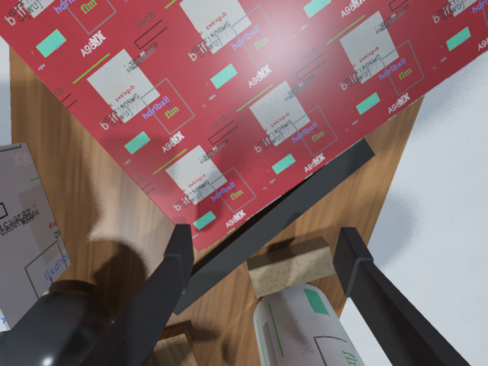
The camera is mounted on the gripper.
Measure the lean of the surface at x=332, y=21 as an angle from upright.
90 degrees.
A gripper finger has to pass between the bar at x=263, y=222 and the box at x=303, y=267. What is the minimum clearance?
0.3 in.
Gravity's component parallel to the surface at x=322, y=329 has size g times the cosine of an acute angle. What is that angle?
0 degrees.
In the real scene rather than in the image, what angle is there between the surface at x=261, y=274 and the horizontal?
0 degrees.
